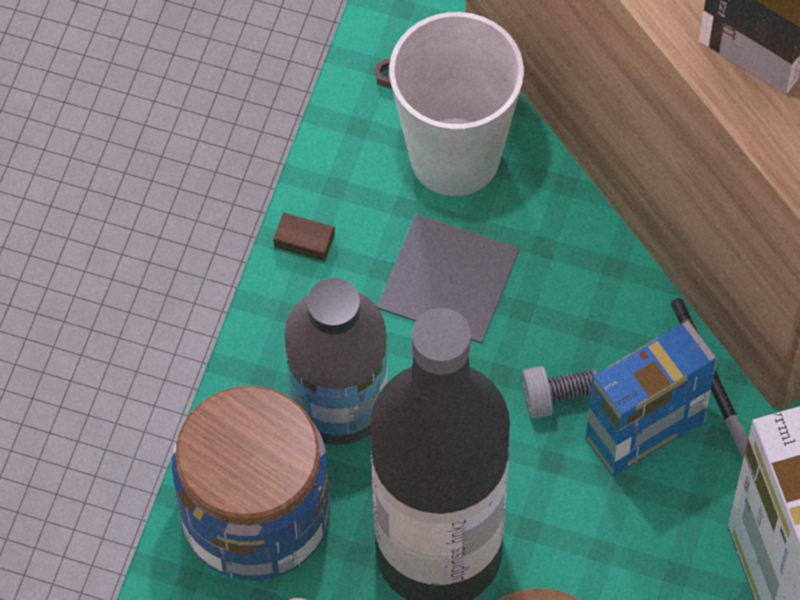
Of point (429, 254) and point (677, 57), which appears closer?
point (677, 57)

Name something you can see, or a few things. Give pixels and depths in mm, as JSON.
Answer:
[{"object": "jar", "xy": [251, 483], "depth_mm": 1778}, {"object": "bottle", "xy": [439, 468], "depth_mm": 1671}]

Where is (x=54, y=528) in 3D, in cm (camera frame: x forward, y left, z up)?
(287.0, 31.7, -21.0)

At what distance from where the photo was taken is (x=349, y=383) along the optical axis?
1.815 metres

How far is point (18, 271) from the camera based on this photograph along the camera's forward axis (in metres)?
2.985

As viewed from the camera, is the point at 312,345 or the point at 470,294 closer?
the point at 312,345

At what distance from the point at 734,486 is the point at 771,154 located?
0.252 m

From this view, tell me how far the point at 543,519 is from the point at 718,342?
0.160 m

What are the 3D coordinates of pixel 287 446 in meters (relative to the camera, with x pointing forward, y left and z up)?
(1.787, 0.064, -0.084)

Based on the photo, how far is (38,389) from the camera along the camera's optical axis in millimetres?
2931

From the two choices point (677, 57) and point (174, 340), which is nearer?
point (677, 57)

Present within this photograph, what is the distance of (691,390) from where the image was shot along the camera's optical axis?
6.023 ft

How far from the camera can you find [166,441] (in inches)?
114.45

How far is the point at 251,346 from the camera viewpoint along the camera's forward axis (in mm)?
1923

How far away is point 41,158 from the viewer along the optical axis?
9.967 feet

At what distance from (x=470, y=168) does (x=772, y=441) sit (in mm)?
309

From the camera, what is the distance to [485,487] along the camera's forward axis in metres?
1.702

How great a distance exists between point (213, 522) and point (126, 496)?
1.108 metres
